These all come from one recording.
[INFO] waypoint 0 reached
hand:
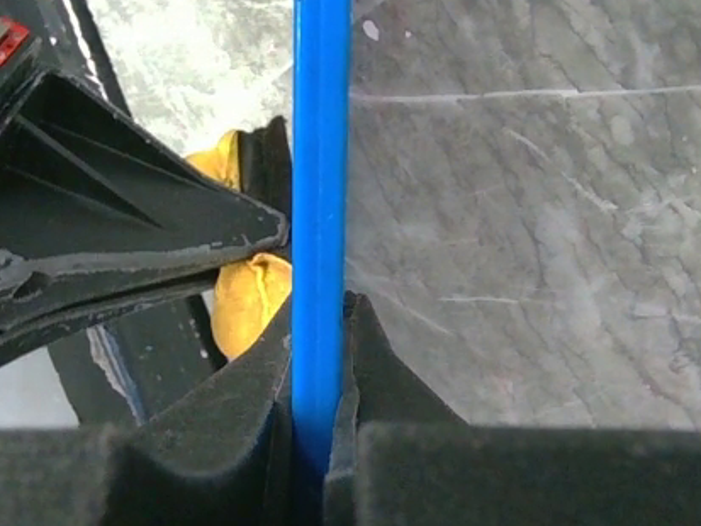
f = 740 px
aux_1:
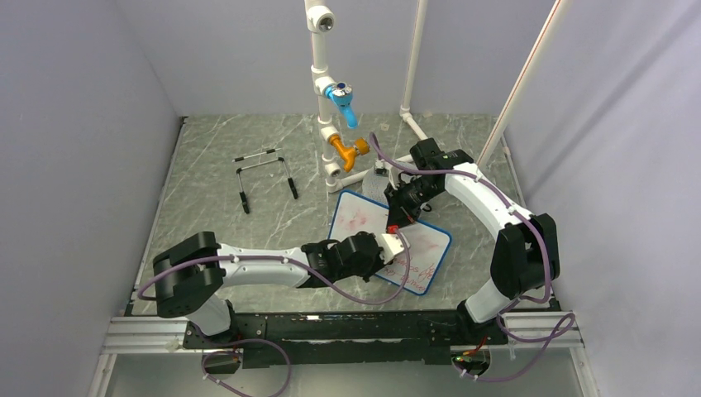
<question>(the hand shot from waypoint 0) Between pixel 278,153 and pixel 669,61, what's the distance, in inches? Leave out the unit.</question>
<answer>4.9</answer>
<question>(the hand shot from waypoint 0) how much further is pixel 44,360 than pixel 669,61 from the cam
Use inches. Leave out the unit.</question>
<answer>7.9</answer>
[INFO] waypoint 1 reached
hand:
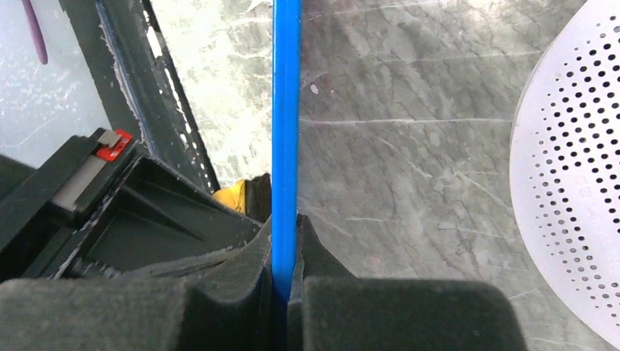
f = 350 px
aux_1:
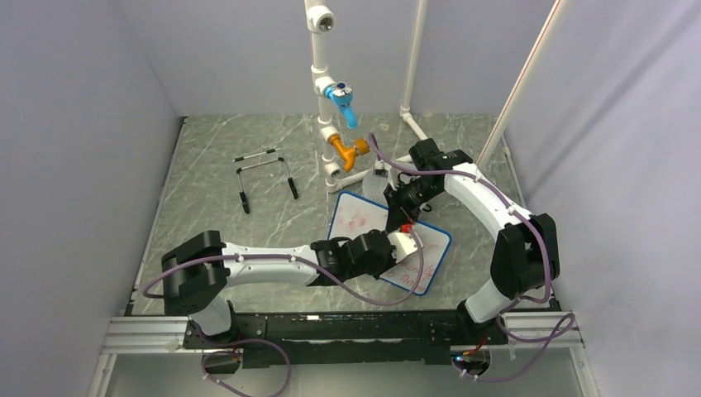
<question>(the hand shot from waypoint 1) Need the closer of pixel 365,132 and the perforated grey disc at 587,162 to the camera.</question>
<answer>perforated grey disc at 587,162</answer>
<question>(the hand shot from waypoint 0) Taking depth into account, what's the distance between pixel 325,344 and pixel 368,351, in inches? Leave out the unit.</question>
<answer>0.9</answer>
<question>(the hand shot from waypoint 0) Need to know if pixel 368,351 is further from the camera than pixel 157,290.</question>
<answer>no</answer>
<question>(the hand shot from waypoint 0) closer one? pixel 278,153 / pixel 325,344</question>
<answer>pixel 325,344</answer>
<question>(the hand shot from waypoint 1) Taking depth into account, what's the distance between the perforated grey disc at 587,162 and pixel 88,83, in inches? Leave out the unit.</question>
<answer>18.7</answer>
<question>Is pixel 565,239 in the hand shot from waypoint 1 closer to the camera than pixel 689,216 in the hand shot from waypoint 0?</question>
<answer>yes</answer>
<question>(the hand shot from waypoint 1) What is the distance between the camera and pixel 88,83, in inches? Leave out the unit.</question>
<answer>16.2</answer>
